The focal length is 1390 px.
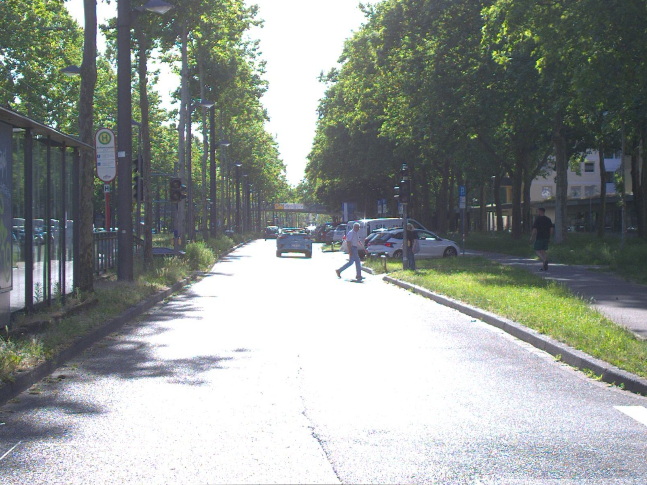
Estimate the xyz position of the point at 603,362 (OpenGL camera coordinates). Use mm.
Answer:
(2902, -1242, -14425)

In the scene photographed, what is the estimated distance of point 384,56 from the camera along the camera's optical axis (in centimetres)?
7797

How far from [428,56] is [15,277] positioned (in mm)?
62704

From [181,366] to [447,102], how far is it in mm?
48056

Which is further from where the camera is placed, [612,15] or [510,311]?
[612,15]

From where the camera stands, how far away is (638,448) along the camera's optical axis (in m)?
9.68

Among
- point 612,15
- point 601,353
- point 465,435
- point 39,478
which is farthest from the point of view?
point 612,15

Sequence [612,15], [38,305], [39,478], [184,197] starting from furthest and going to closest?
[184,197], [612,15], [38,305], [39,478]

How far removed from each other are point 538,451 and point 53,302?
33.6ft

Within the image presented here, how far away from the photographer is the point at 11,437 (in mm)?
9781

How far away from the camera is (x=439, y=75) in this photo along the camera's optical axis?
2423 inches

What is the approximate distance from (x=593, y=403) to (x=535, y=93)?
53100mm

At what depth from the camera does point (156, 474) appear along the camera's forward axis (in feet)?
27.3

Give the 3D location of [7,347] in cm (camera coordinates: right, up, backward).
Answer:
(-296, -98, -1296)

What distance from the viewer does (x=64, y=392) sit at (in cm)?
1234

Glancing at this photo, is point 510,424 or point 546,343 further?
point 546,343

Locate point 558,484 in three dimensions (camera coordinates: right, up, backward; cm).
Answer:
(139, -142, -822)

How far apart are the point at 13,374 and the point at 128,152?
78.5 ft

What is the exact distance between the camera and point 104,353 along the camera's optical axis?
15938 millimetres

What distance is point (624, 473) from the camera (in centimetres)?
877

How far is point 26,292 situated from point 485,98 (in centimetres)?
4821

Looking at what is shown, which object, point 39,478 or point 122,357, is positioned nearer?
point 39,478

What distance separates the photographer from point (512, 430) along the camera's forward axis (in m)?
10.5
